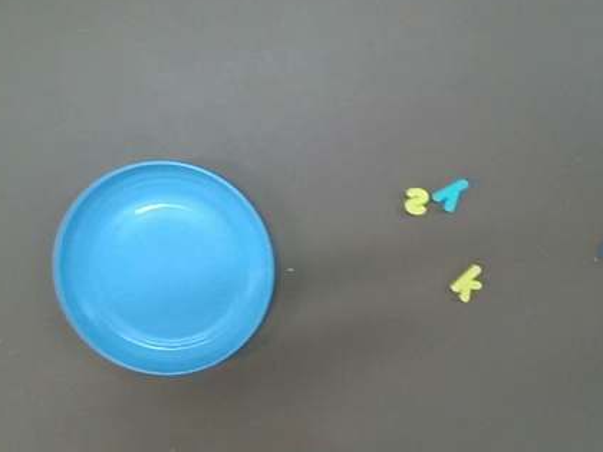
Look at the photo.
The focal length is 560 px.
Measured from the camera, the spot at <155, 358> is 51 cm away.
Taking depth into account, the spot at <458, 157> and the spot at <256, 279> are 22 cm apart.
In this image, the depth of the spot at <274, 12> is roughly 50 cm.
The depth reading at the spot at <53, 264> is 48 cm.
